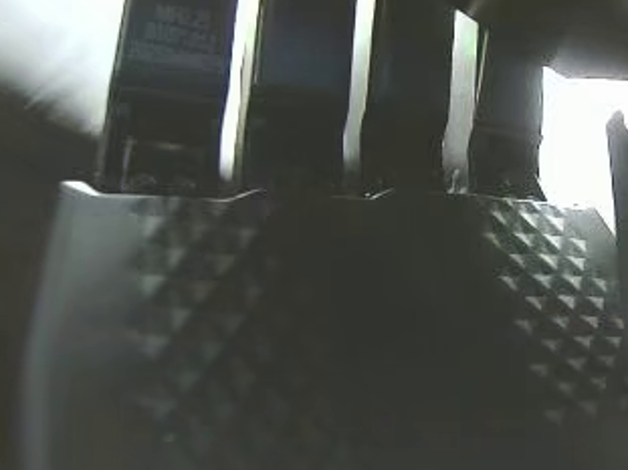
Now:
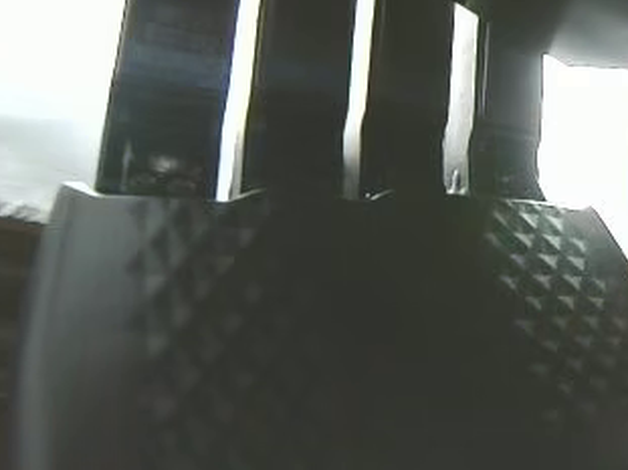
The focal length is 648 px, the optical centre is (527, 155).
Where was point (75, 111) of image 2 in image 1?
out of view
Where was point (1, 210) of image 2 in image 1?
out of view
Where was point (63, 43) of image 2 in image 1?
out of view
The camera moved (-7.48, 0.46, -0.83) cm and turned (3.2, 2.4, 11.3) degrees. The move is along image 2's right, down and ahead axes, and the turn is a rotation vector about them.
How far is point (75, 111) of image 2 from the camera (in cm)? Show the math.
Match in image 1: out of view, so can't triangulate
Depth by eye ≈ 31.3 cm
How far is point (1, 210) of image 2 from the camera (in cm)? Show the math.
Match in image 1: out of view, so can't triangulate
Depth by eye ≈ 30.3 cm
